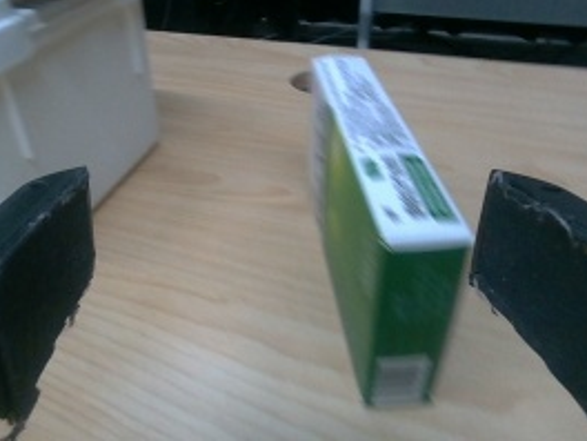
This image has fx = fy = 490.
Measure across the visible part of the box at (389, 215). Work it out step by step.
True size: about 15.3 cm
Edge pixels: (350, 57), (432, 385)
Size in the image = sqrt((432 - 350)^2 + (385 - 57)^2) = 338 px
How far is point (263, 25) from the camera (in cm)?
192.2
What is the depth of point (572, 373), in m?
0.07
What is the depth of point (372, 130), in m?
0.19
